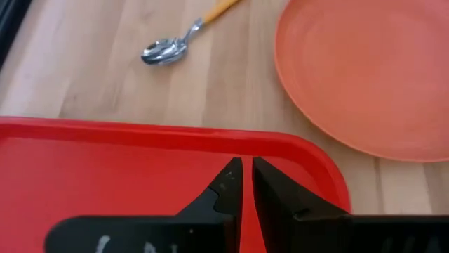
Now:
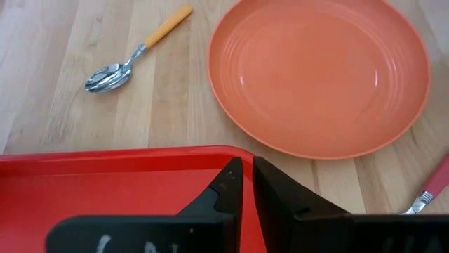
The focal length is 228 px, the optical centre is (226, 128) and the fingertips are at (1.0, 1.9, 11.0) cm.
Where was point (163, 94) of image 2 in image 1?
[220, 73]
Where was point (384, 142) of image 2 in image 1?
out of view
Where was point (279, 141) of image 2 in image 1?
[341, 133]
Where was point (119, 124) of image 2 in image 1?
[173, 98]
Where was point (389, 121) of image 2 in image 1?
out of view
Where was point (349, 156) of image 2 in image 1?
[416, 160]
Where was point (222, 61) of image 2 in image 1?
[286, 46]
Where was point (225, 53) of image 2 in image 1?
[289, 37]
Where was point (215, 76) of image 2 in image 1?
[278, 62]
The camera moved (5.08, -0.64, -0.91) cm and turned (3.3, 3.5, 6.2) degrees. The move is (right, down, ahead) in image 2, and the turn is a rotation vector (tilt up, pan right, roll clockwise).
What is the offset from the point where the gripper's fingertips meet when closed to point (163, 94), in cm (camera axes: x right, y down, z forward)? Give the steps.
In image 1: (220, 73)
Lens distortion: small
Without the rotation = (220, 73) rotated by (-3.3, -3.5, -6.2) degrees = (201, 88)
Parallax in x = 201 - 163 = 38 px
Pixels from centre = 201 - 226 = -25 px
Depth = (focal length · move right - pixels from centre · move ahead) / parallax = (228 · 5.08 - (-25) · (-0.91)) / 38 = (1158.24 - 22.75) / 38 = 1135.49 / 38 = 29.9 cm
Right of the camera = (x - centre x) · depth / focal length = (163 - 226) · 29.9 / 228 = -8.3 cm
Down from the camera = (y - centre y) · depth / focal length = (94 - 128) · 29.9 / 228 = -4.5 cm
From the fingertips = (right, down, depth) - fingertips = (-8.3, -4.5, 29.9) - (1.0, 1.9, 11.0) = (-9.3, -6.4, 18.9) cm
Would the fingertips close on that exact spot? no
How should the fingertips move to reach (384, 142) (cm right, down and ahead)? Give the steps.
In image 1: out of view, so can't triangulate
Depth by eye ≈ 22.9 cm
Right of the camera ≈ 16.1 cm
Down from the camera ≈ 1.4 cm
From the fingertips = (right, down, depth) - fingertips = (16.1, 1.4, 22.9) - (1.0, 1.9, 11.0) = (15.1, -0.5, 11.9) cm
Would the fingertips close on that exact spot? no
